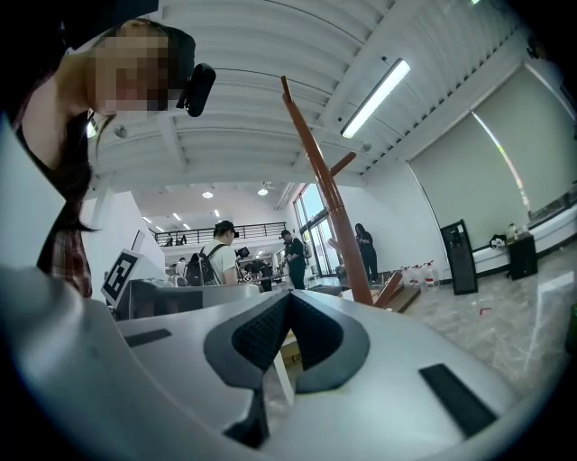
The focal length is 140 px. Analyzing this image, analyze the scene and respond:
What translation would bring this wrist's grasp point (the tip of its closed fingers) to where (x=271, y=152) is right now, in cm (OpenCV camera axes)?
(-30.3, -133.1, 204.2)

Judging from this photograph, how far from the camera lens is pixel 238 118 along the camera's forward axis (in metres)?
1.422

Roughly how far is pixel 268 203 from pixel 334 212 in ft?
25.501

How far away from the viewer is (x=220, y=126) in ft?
4.780

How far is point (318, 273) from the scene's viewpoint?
6147 millimetres

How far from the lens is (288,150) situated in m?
2.167

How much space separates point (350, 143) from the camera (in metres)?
2.162

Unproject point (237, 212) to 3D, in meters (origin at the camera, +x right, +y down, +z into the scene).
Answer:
(-2.793, -0.808, 6.964)

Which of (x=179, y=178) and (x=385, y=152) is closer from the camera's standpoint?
(x=179, y=178)

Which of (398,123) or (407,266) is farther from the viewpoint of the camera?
(407,266)

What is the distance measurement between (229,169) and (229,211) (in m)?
5.177

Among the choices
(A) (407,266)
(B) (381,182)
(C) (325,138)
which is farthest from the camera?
(B) (381,182)

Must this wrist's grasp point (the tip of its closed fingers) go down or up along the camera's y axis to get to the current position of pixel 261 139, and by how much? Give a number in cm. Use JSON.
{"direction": "up", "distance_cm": 139.1}

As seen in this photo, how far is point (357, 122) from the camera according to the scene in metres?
1.364

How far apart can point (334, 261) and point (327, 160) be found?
400.5 centimetres

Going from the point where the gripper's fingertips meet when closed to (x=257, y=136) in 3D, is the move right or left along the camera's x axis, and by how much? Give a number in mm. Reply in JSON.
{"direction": "left", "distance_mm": 476}

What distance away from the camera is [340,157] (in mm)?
2494

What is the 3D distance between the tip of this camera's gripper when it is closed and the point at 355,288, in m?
0.168

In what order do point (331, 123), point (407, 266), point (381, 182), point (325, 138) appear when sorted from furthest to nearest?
point (381, 182) > point (407, 266) > point (325, 138) > point (331, 123)

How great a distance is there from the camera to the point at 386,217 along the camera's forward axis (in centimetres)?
285.1

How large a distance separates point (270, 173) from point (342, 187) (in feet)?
8.677

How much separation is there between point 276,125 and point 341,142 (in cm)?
120.3

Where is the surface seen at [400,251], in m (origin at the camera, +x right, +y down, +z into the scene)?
(2.486, 0.552, 2.539)

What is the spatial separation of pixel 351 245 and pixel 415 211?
318.5 cm

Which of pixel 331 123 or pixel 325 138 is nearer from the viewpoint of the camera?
pixel 331 123

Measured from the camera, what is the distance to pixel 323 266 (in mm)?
5945

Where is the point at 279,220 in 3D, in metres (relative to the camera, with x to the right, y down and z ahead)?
(-0.579, -0.407, 7.821)
